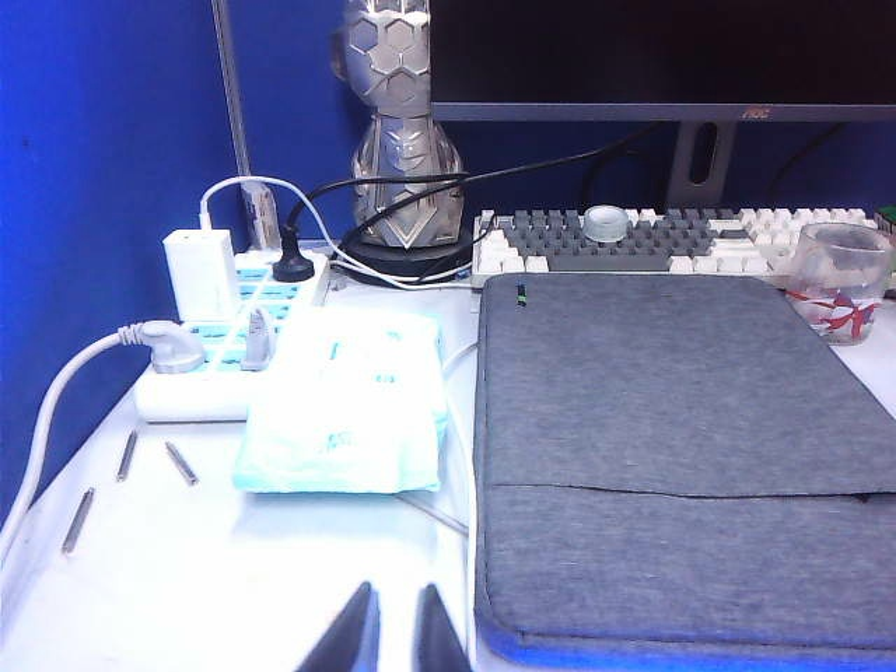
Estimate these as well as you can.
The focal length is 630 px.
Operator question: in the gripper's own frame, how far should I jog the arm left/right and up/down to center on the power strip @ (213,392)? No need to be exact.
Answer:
16 cm left, 16 cm down.
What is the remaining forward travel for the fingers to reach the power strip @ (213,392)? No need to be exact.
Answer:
30 cm.
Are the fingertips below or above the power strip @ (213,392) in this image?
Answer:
Below.
